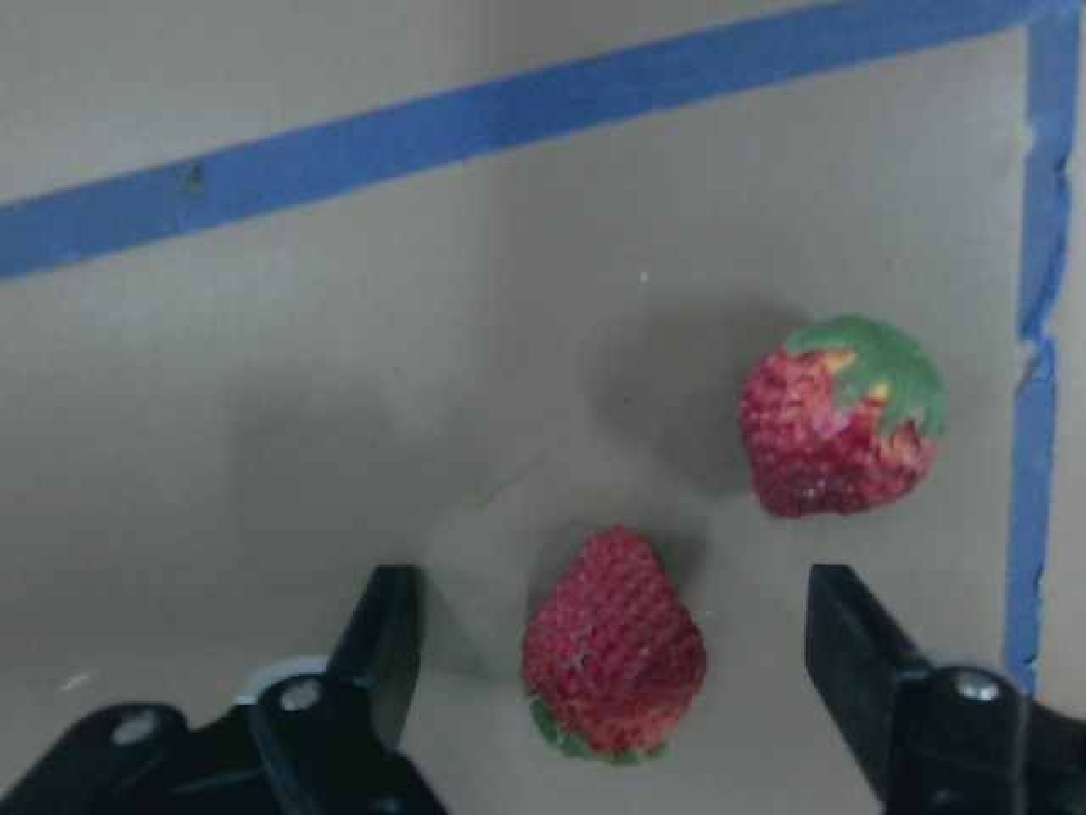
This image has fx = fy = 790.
A grasp on the small red strawberry @ (842, 408) requires a jaw opening of about 3 cm.
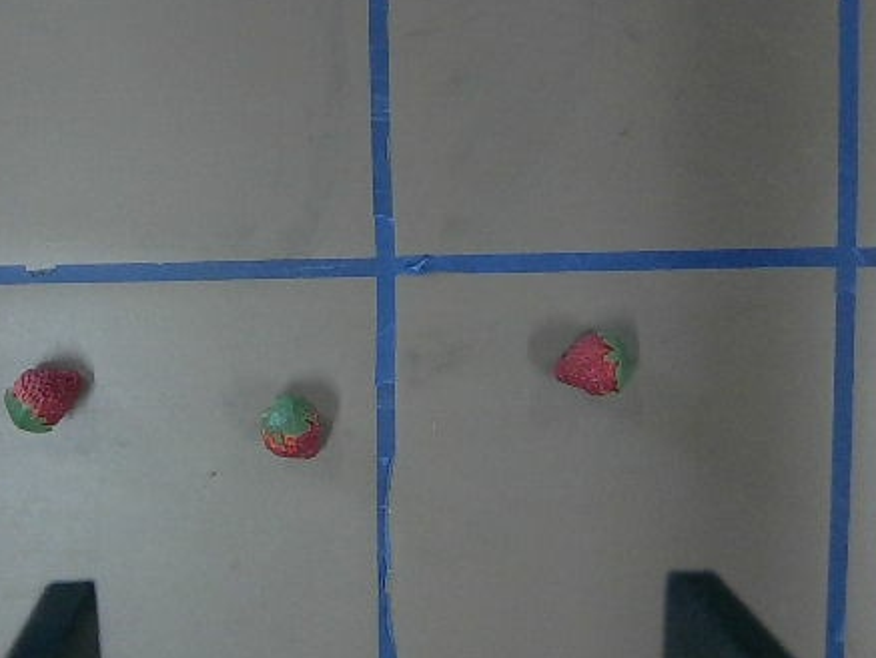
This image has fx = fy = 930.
A grasp on the strawberry @ (594, 366) requires a jaw opening of about 3 cm.
